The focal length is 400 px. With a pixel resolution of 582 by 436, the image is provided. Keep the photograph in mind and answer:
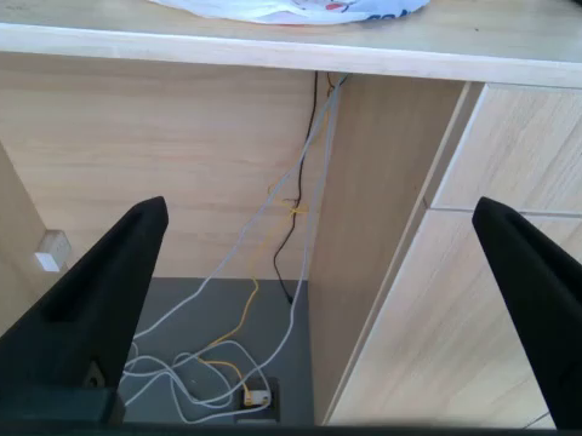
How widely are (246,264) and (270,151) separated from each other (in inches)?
16.46

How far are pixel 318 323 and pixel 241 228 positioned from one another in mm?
323

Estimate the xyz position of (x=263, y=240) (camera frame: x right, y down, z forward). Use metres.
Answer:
(-0.073, 0.064, 1.143)

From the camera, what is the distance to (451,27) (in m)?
0.30

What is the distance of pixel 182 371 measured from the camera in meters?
1.08

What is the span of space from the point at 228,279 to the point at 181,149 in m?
0.48

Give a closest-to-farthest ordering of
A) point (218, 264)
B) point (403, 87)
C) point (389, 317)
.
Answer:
point (403, 87) < point (389, 317) < point (218, 264)

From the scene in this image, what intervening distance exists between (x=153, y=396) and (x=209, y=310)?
26.4cm

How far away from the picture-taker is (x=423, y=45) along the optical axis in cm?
27.0

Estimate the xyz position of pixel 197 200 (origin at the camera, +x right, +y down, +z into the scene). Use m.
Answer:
(-0.234, -0.043, 1.040)

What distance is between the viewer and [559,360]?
8.7cm

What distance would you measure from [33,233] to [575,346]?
1.19 meters

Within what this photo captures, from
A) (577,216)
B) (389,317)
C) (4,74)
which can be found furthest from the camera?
(4,74)

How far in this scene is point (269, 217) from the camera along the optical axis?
42.57 inches

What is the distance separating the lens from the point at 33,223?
1.04 m

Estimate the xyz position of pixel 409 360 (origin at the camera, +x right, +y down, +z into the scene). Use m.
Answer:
(0.177, 0.212, 0.606)

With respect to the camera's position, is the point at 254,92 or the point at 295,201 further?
the point at 295,201

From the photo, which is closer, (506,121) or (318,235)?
(506,121)

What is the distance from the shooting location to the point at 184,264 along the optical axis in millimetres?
1224

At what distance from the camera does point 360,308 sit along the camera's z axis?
590 millimetres

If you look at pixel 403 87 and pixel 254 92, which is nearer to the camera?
pixel 403 87

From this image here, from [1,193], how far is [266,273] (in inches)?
27.33

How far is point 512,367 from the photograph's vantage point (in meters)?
0.63
